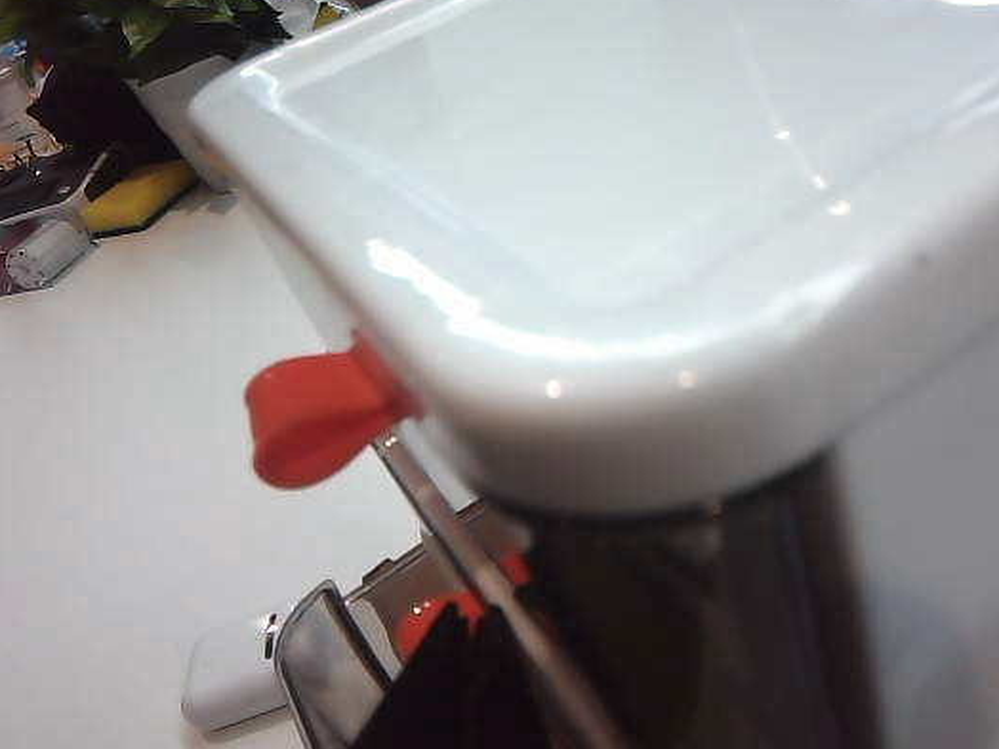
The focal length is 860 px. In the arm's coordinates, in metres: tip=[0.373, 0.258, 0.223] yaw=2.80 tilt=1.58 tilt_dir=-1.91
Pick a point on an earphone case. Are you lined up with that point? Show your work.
Earphone case: at (225, 671)
Going straight down, the gripper lands: below the picture
Offset right in the picture ≈ -0.174 m
Offset up in the picture ≈ 0.155 m
Picture right, in the arm's axes = (cos(yaw), sin(yaw)) = (cos(2.80), sin(2.80)) = (-0.942, 0.335)
Picture up, in the arm's axes = (-sin(yaw), cos(yaw)) = (-0.335, -0.942)
Move = offset right · picture right + offset up · picture up = -0.174 · (-0.942, 0.335) + 0.155 · (-0.335, -0.942) = (0.112, -0.204) m
Goal = tip + move = (0.373, 0.258) + (0.112, -0.204) = (0.485, 0.054) m
Distance to move = √(0.112² + (-0.204)²) = 0.233 m
Lined up (within 0.02 m)? 0.233 ≥ 0.02, so no
